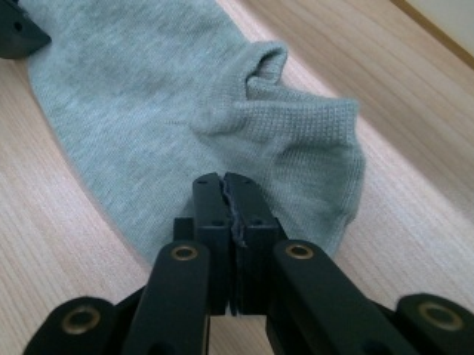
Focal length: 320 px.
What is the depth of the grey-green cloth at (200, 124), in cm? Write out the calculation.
Actual size ≈ 10.6 cm
Opposite edges: (55, 132), (354, 117)
Size in pixels = sqrt((354 - 55)^2 + (132 - 117)^2) = 299 px
Depth = focal length * actual size / size in pixels = 320 * 10.6 / 299 = 11.3 cm
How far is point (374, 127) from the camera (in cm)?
11.7
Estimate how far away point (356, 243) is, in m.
0.109
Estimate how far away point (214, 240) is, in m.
0.069
